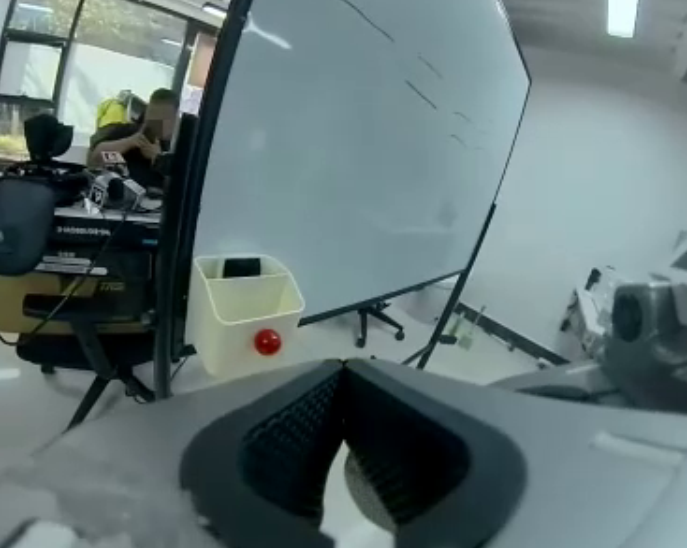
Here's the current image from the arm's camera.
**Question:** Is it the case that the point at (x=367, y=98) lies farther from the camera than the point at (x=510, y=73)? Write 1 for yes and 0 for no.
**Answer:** 0

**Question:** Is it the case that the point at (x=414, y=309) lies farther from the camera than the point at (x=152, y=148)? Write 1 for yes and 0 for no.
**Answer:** 1

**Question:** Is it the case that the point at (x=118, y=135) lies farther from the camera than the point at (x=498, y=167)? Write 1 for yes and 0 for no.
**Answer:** 1

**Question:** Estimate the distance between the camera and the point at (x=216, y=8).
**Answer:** 2269 millimeters

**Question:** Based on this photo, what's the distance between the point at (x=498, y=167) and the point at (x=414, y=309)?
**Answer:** 1606 millimeters

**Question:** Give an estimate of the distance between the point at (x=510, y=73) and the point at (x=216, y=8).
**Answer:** 3652 millimeters

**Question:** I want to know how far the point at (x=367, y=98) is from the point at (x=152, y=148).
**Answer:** 1359 millimeters

